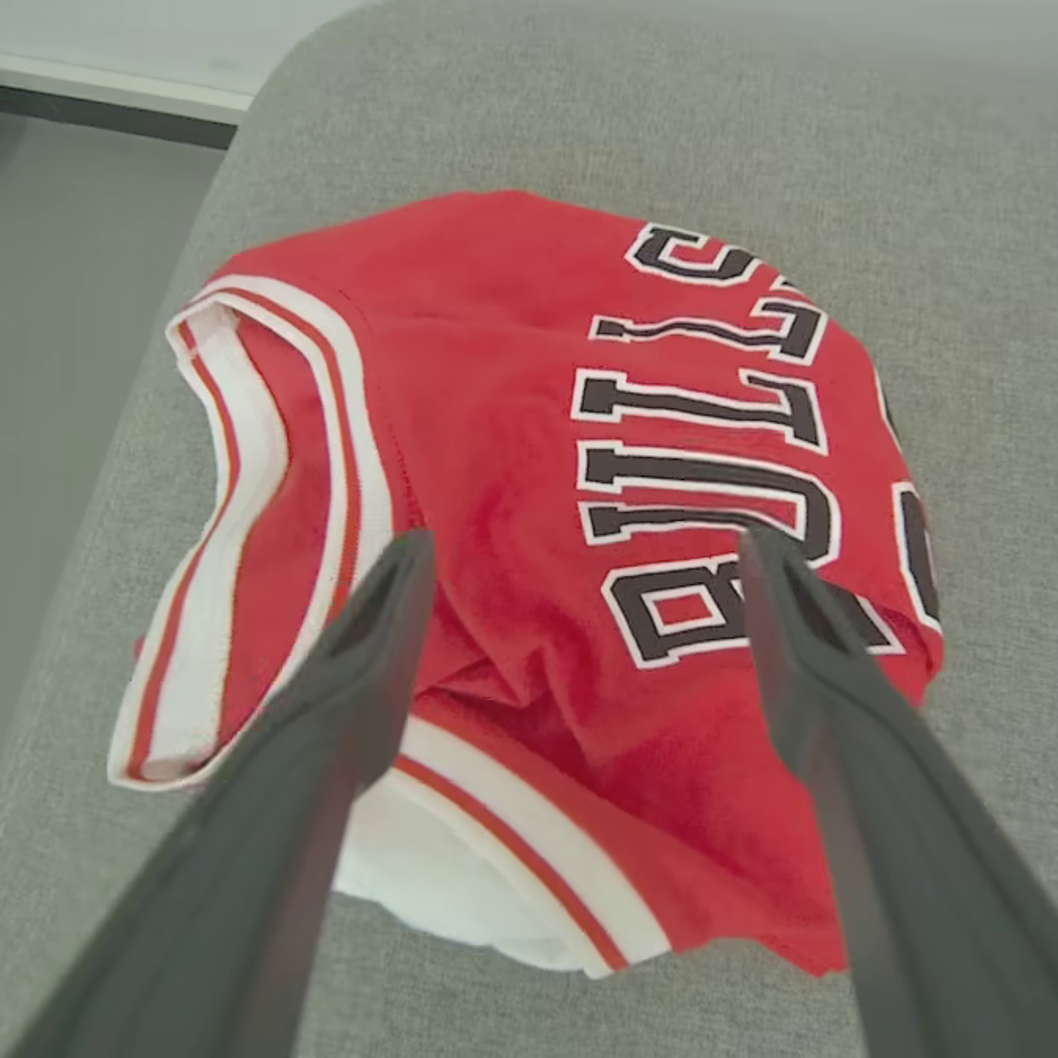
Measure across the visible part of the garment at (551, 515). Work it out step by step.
Real span ≈ 17.8 cm
Endpoints: (492, 945), (594, 211)
Apparent span = √((594 − 492)² + (945 − 211)²) = 741 px
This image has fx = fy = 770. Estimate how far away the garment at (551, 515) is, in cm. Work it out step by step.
Distance from the camera = focal length × real span ÷ apparent span = 770 × 17.8 ÷ 741 = 18.5 cm
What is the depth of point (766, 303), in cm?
20.4
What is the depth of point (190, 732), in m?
0.165
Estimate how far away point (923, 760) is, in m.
0.072
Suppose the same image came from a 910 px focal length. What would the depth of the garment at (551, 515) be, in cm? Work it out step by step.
Distance from the camera = focal length × real span ÷ apparent span = 910 × 17.8 ÷ 741 = 21.9 cm
